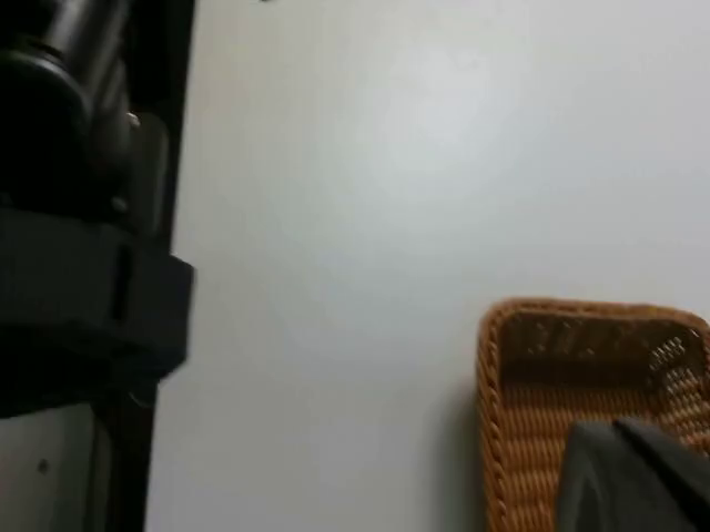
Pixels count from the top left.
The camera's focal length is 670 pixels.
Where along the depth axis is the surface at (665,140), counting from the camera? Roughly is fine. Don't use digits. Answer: Sixty-six centimetres.
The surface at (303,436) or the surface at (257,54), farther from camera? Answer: The surface at (257,54).
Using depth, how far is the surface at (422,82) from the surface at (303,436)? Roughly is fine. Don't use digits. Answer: Thirty-five centimetres.
